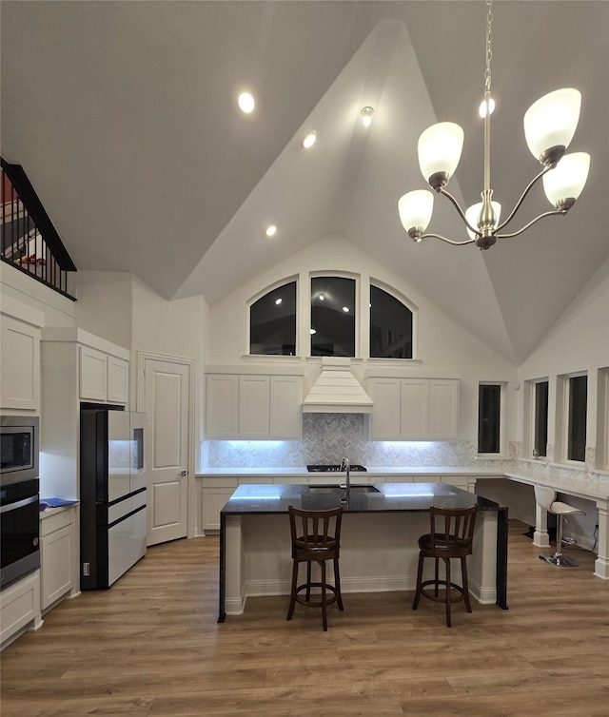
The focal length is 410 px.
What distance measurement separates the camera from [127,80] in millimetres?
3037

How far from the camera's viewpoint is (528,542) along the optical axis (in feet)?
17.1

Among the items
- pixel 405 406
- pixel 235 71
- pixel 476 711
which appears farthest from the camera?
pixel 405 406

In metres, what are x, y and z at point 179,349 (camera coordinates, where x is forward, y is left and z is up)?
(5.26, 1.62, 0.12)

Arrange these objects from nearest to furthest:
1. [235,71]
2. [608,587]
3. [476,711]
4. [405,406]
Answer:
[476,711], [235,71], [608,587], [405,406]

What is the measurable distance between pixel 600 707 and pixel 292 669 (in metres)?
1.81

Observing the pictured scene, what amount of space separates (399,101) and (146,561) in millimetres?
5328

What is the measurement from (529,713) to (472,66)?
4.42 metres

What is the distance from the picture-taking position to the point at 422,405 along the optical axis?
19.7ft

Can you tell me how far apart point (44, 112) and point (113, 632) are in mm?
4085

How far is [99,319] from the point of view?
15.7ft

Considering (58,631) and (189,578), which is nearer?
(58,631)

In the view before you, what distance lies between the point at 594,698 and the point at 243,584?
2.48m

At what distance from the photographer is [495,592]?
11.7 feet

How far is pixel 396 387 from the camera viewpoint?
600 centimetres

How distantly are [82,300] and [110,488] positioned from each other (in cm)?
228

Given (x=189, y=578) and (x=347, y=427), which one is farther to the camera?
(x=347, y=427)

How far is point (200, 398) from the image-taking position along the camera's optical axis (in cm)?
550

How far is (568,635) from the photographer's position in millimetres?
3049

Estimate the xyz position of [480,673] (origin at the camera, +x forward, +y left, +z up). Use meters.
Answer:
(2.60, -1.12, -2.02)

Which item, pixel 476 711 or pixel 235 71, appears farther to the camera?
pixel 235 71

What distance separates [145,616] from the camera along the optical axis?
3270mm

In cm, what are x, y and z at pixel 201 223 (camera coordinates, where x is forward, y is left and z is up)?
(418, 106, 139)
